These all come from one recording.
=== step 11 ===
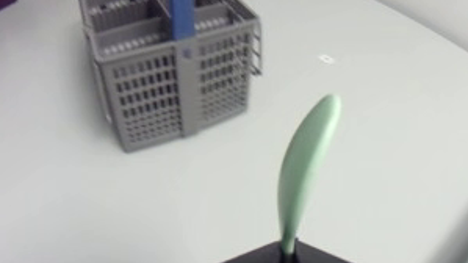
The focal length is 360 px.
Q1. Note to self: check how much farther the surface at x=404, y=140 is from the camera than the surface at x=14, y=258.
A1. 4.2 in

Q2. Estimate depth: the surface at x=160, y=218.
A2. 12.0 in

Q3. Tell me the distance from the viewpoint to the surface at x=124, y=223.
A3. 11.9 in

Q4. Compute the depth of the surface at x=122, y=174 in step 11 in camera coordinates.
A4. 13.3 in

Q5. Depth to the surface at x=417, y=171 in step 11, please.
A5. 13.5 in

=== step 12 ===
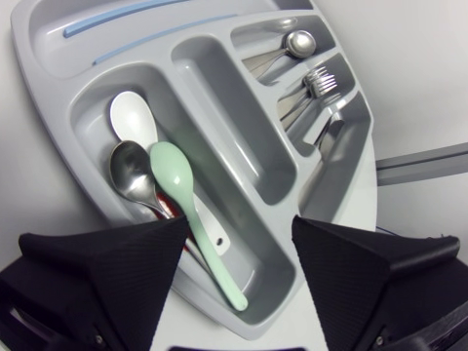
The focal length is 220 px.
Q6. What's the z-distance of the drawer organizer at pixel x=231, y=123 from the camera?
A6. 6.5 in

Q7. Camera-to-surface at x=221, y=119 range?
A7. 6.4 in

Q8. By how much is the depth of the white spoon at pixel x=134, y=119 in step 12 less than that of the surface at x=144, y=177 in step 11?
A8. 8.3 in

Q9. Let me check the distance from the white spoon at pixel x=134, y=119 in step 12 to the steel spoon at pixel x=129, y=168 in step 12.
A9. 1.2 in

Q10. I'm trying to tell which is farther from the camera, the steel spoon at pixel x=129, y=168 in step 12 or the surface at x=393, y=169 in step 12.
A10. the surface at x=393, y=169 in step 12

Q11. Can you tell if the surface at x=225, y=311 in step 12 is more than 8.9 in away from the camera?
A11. no

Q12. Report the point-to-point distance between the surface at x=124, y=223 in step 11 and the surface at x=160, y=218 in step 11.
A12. 1.3 in

